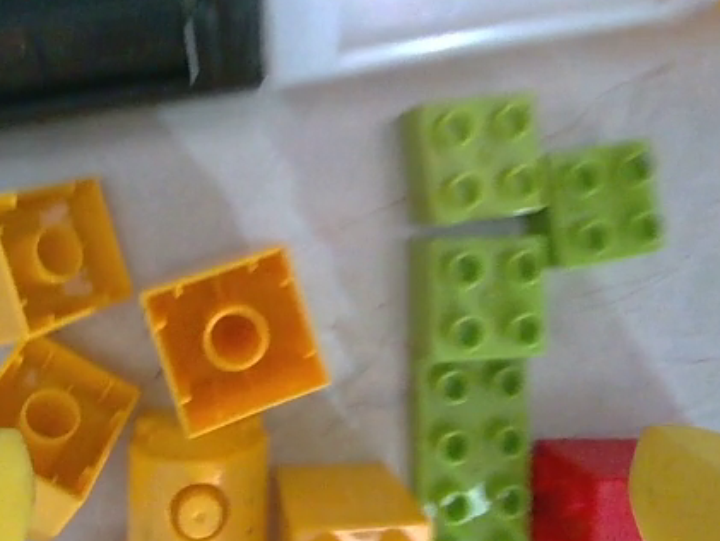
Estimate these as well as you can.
<question>If an object sitting exactly at the photo's centre swapped places with the green lego at (469, 148), which way would that object move, left or right?</question>
<answer>Right.</answer>
<question>If a finger tracing straight across the picture must touch the yellow brick at (195, 536) before the green lego at (469, 148), does it start from the right or left?</question>
<answer>Left.</answer>
<question>If a marble started at the yellow brick at (195, 536) and rolled straight toward the left edge of the photo, would it cross the photo's centre line?</question>
<answer>No.</answer>
